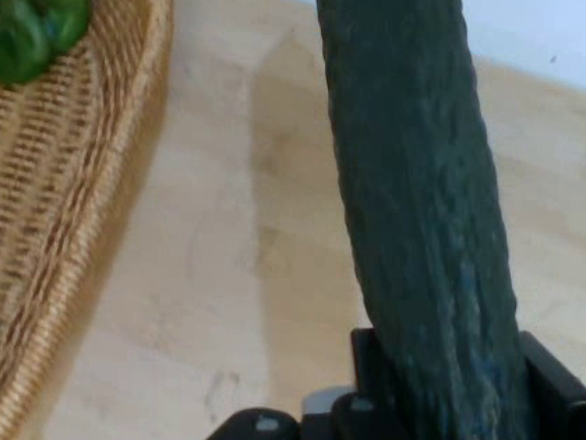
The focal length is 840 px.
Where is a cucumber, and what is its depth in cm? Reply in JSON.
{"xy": [417, 171], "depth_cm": 16.3}
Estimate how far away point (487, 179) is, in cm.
16.8
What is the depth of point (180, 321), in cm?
36.3
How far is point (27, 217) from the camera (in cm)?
37.9
